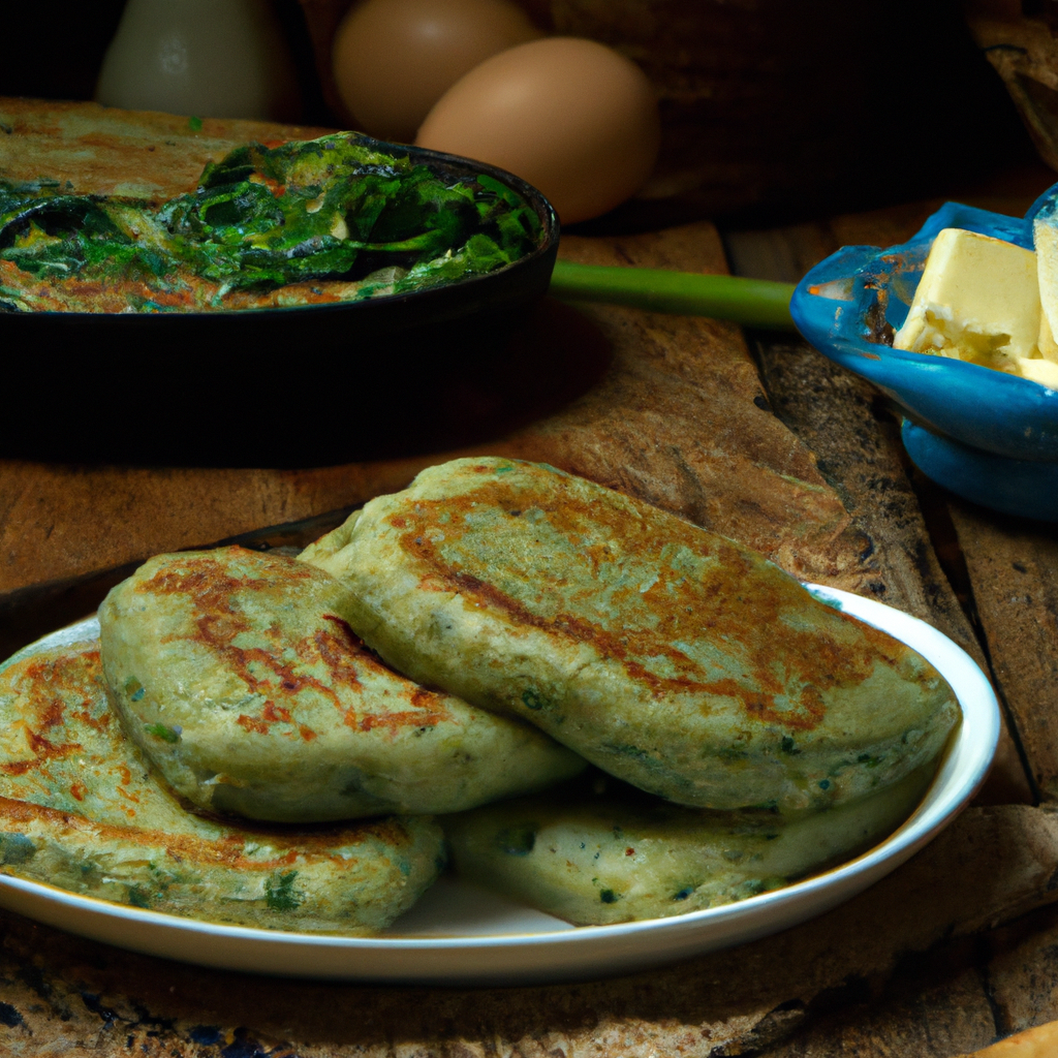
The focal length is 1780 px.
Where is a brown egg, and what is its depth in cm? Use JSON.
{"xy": [556, 122], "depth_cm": 46.1}
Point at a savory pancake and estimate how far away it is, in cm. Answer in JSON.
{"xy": [634, 638], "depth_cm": 26.7}
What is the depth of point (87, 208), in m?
0.395
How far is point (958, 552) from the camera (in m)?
0.370
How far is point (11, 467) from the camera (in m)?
0.362
